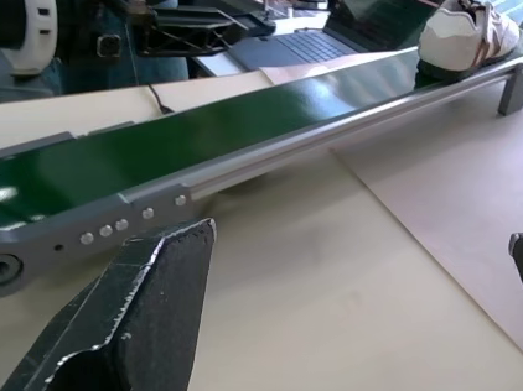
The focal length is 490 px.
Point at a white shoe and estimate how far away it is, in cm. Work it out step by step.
Position in the image: (465, 36)
Edge pixels: (437, 77), (493, 7)
Size in the image = sqrt((493 - 437)^2 + (77 - 7)^2) = 90 px
True size: about 7.7 cm
Depth = focal length * true size / size in the image = 490 * 7.7 / 90 = 41.9 cm
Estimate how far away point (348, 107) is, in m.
0.371
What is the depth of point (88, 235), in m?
0.243
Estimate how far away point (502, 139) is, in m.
0.472
